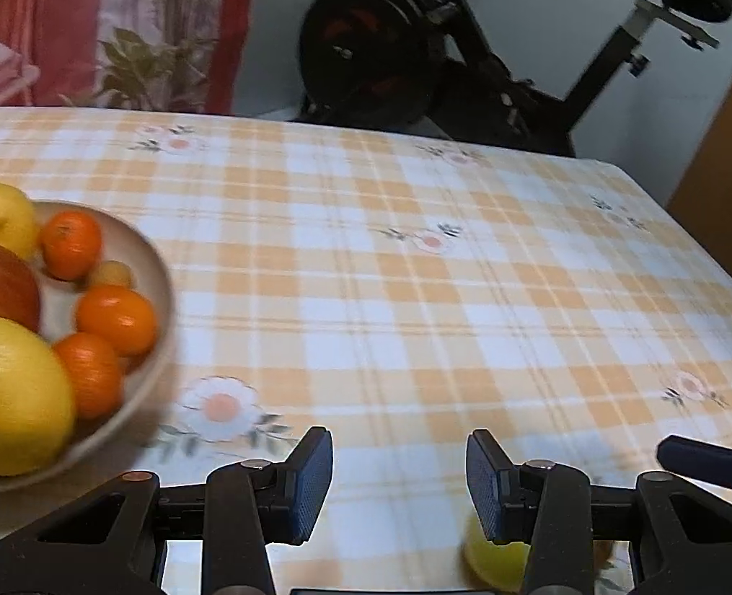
Depth to the surface at x=285, y=438, please. Measure in centimeters. Format: JSON Answer: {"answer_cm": 24.7}
Depth to the surface at x=176, y=439, please. Measure in centimeters. Format: JSON Answer: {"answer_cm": 23.1}
Depth to the surface at x=61, y=372, please. Measure in centimeters. Format: JSON Answer: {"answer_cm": 18.3}
Depth to the surface at x=518, y=75, please. Measure in centimeters. Format: JSON Answer: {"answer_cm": 142.5}
Depth to the surface at x=694, y=272, please. Measure in centimeters. Format: JSON Answer: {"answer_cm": 47.2}
Depth to the surface at x=364, y=529, please. Measure in centimeters. Format: JSON Answer: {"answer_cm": 21.9}
How far does the camera sit from the surface at x=257, y=13 in centimeters? Format: JSON Answer: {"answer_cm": 141.9}
